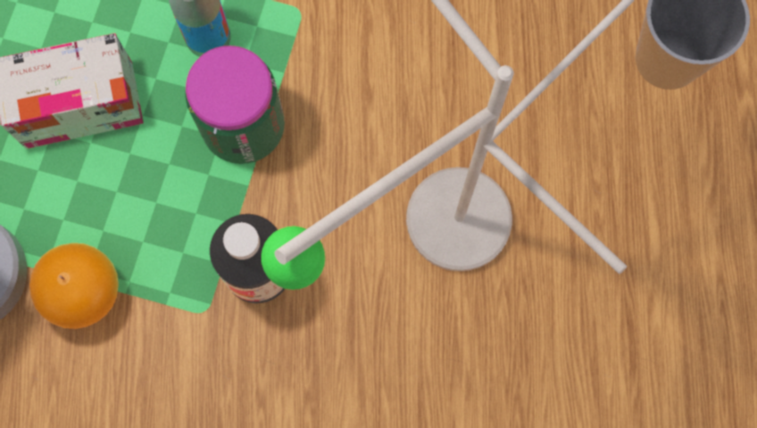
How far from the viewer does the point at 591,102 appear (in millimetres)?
1124

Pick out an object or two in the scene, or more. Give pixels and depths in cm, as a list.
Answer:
- jar (235,104): 99.7 cm
- cup (688,38): 93.5 cm

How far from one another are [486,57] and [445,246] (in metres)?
0.392

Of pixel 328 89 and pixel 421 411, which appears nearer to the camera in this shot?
pixel 421 411

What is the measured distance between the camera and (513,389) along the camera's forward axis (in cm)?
105.5

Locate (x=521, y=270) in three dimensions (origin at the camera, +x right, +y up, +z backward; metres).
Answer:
(0.142, -0.056, -1.082)

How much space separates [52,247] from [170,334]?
0.487 ft

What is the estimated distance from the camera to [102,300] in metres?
1.017

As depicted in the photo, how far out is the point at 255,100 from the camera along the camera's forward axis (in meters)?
0.998

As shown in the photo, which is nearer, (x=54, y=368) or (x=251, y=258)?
(x=251, y=258)

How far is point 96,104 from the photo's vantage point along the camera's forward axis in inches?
40.98

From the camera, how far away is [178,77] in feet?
3.702

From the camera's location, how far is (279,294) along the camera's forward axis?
107.6 cm

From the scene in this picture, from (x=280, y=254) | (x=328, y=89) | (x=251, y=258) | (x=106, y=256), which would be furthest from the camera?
(x=328, y=89)

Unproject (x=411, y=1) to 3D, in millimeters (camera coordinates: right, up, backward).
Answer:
(34, 224, -1150)

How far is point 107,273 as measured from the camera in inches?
40.29

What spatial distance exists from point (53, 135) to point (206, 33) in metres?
0.185

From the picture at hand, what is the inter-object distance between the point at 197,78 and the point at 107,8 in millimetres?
207
